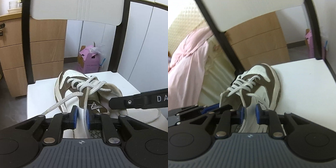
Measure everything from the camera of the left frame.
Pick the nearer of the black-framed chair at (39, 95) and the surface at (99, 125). The surface at (99, 125), by the look of it.
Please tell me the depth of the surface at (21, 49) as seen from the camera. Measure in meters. About 0.51 m.
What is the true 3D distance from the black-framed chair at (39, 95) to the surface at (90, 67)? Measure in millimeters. approx 624 mm
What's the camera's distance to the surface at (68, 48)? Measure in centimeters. About 115 cm.
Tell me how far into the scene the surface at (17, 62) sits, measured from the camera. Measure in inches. It's roughly 22 in from the lens.
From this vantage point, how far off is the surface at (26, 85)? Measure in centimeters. Its depth is about 68 cm.
